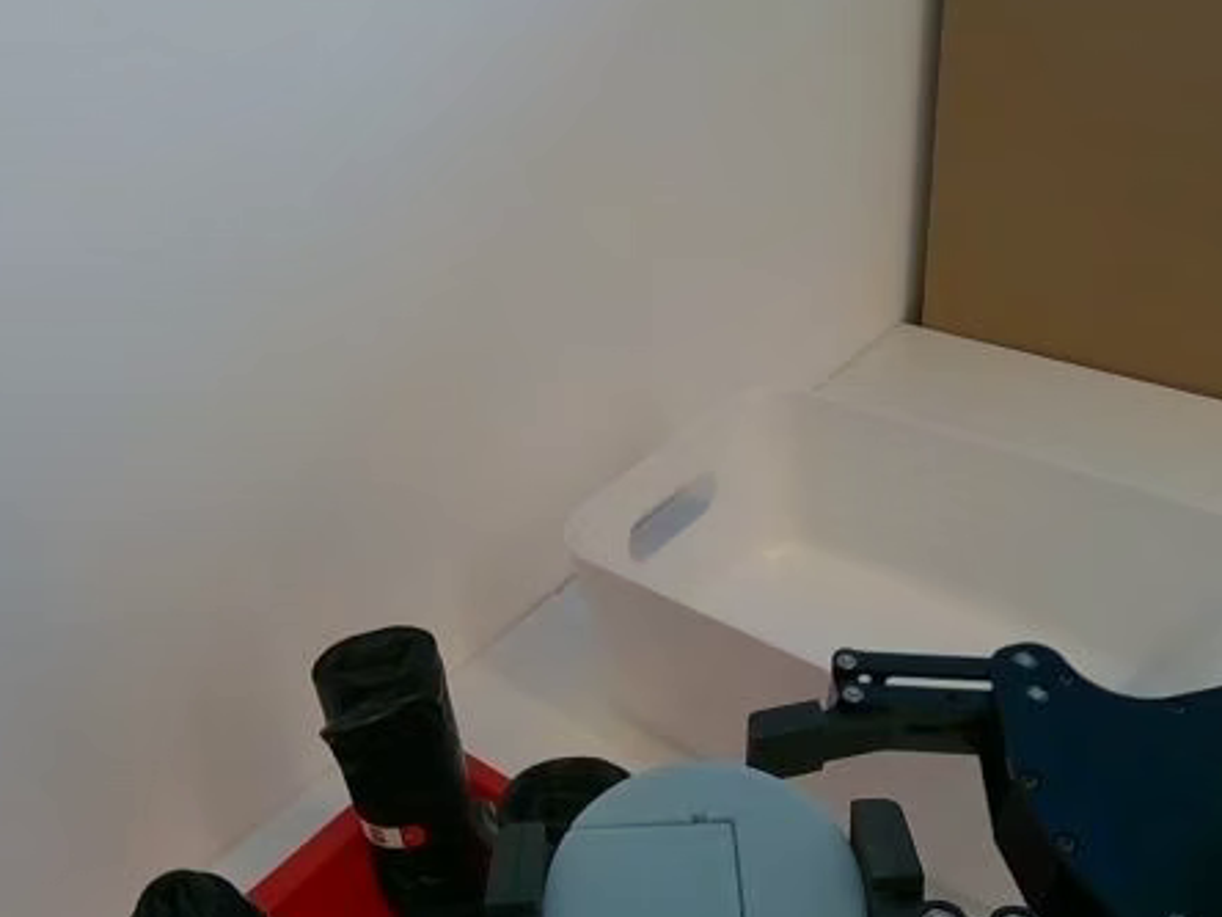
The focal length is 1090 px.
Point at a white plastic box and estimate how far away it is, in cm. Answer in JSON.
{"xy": [807, 527], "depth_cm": 69.4}
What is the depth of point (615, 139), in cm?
62.0
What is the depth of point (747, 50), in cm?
68.7
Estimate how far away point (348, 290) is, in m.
0.511
